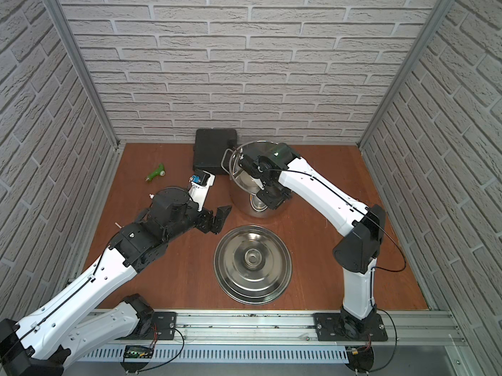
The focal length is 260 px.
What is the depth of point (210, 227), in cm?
61.9
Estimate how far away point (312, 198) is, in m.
0.55
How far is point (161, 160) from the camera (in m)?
1.15
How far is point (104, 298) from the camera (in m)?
0.46
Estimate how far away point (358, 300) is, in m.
0.61
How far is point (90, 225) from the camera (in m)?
0.98
